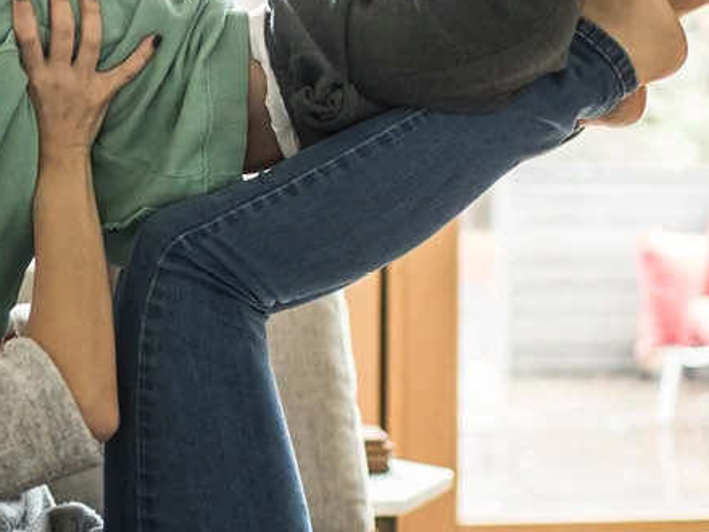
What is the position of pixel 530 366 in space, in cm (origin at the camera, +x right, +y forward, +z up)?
(38, 320, -22)

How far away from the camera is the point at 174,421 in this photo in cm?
116

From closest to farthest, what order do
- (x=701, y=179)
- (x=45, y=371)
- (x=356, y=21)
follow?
(x=45, y=371) < (x=356, y=21) < (x=701, y=179)

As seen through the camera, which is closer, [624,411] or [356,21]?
[356,21]

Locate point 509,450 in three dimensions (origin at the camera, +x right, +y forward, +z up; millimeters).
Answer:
(331, 3185, -399)

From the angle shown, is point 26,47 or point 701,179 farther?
point 701,179

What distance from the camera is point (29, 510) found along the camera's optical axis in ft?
4.48

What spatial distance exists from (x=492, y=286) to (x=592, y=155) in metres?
0.36

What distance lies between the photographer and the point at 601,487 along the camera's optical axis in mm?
3247

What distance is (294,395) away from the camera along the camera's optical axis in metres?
1.77

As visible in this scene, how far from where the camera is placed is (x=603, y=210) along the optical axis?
3.22 m

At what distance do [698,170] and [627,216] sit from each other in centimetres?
18

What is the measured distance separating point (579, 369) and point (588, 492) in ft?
0.88

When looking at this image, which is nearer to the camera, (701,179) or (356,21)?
(356,21)

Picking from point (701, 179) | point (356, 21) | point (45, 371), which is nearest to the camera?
point (45, 371)

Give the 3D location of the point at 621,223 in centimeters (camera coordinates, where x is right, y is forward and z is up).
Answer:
(58, 323, 9)

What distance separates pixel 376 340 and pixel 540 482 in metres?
0.51

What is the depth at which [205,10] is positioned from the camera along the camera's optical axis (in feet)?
4.46

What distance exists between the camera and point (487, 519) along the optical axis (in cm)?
315

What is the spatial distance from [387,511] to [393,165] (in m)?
0.87

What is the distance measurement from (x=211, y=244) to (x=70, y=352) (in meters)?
0.15

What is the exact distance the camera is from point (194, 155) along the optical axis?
130 cm

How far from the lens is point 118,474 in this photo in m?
1.18
